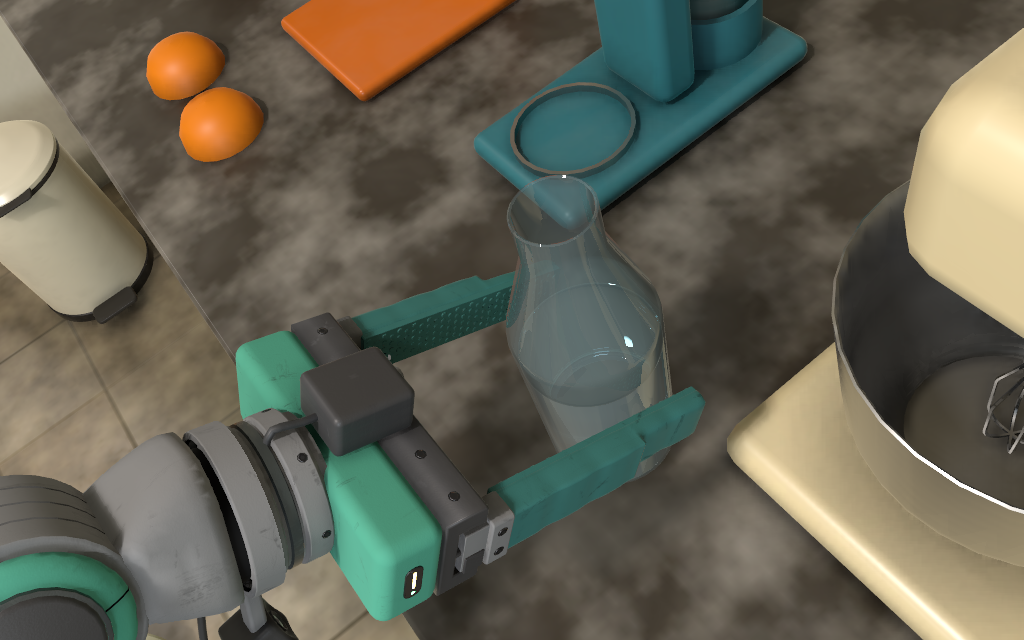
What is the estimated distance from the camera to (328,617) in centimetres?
145.2

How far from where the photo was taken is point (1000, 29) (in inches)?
24.84

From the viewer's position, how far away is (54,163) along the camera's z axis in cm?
170.8

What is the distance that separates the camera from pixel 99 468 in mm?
1717

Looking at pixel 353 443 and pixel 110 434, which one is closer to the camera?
pixel 353 443

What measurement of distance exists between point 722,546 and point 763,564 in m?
0.022

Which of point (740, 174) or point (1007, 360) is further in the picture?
point (740, 174)

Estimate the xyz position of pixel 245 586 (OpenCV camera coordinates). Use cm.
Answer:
(-10.8, 10.8, 36.3)

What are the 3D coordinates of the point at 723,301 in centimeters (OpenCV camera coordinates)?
(13.1, -1.2, 55.7)

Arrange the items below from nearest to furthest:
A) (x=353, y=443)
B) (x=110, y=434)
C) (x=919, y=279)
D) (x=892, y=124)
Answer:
(x=353, y=443) < (x=919, y=279) < (x=892, y=124) < (x=110, y=434)

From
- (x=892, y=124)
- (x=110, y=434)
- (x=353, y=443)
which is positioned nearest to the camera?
(x=353, y=443)

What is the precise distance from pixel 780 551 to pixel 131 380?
163.4 centimetres

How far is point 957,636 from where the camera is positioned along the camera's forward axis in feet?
1.321

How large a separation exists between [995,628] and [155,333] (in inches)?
69.58

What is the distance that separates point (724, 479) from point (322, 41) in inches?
20.25

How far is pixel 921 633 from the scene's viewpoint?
16.37 inches

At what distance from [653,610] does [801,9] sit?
0.471m

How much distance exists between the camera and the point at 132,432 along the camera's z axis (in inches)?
68.79

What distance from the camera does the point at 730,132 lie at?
0.633m

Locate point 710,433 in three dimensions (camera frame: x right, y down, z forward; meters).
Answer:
(0.113, 0.065, 0.511)

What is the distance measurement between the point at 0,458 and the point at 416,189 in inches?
59.39

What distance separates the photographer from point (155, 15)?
34.67 inches

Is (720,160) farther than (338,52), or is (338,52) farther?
(338,52)
